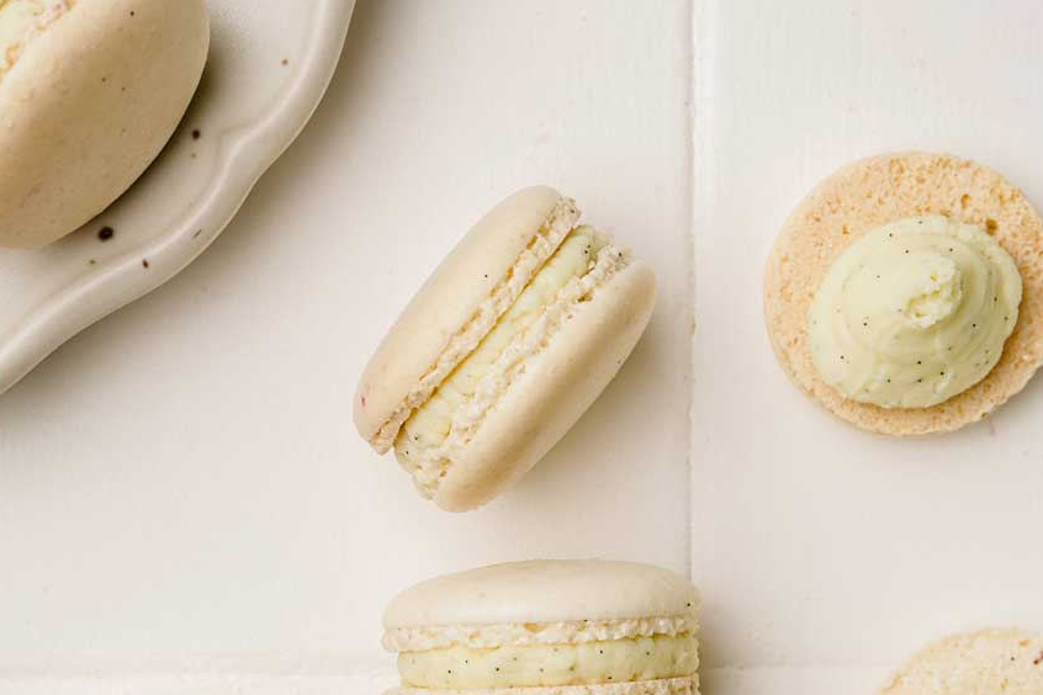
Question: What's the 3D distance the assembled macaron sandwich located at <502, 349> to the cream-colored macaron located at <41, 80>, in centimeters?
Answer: 7.2cm

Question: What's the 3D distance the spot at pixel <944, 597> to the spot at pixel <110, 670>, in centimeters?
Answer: 12.4cm

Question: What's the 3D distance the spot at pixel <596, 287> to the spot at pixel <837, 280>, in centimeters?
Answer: 3.9cm

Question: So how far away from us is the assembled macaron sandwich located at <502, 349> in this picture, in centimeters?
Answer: 40.2cm

